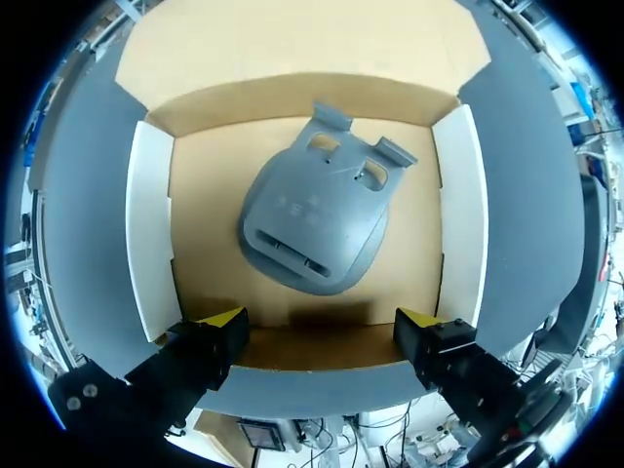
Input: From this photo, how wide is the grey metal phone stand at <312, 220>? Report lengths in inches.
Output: 3
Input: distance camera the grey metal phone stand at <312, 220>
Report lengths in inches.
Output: 4
